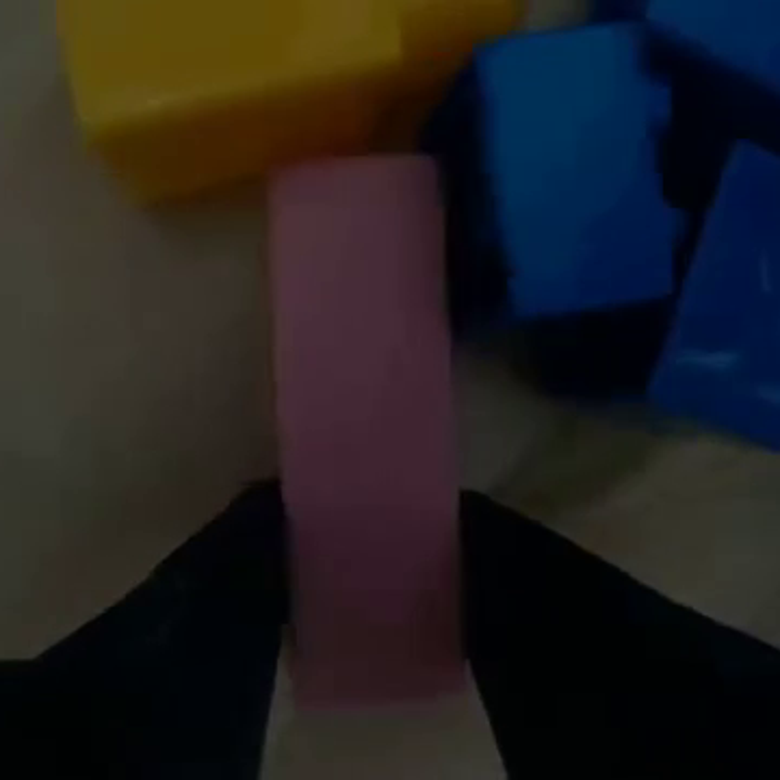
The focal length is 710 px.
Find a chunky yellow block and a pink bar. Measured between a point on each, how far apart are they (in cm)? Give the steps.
Chunky yellow block: pixel (228, 87), depth ≈ 7.4 cm
Pink bar: pixel (365, 349), depth ≈ 9.3 cm
Offset in the image plane ≈ 3.1 cm
Depth offset = 9.3 - 7.4 = 1.9 cm
Distance = √(offset in the image plane² + depth offset²) = √(3.1² + 1.9²) = 3.6 cm
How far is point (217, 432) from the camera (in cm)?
10.4
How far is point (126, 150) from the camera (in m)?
0.079
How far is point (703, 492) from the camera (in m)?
0.107
